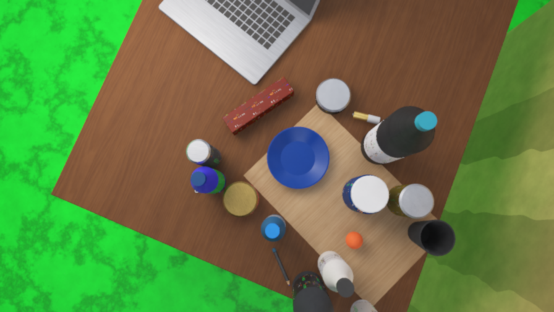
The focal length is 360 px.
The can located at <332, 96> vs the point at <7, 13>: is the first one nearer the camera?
Yes
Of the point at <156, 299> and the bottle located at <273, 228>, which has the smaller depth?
The bottle located at <273, 228>
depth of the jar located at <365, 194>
753 mm
